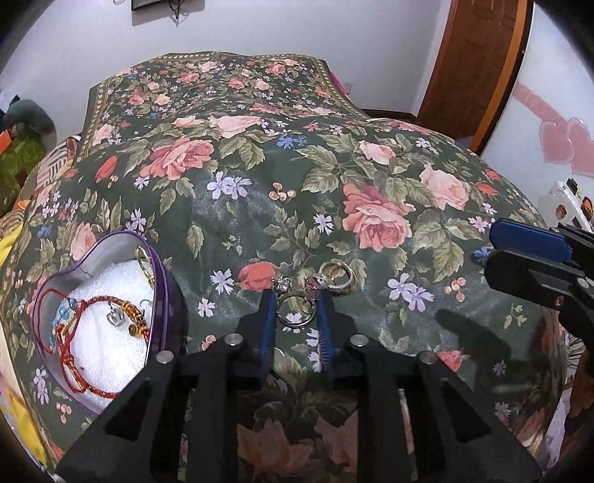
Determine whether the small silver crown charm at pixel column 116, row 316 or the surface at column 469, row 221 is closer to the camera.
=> the small silver crown charm at pixel column 116, row 316
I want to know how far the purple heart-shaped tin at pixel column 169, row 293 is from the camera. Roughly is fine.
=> 4 in
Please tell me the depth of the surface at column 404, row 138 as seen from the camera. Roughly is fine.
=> 8 in
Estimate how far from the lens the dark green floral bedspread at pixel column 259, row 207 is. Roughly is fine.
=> 6 in
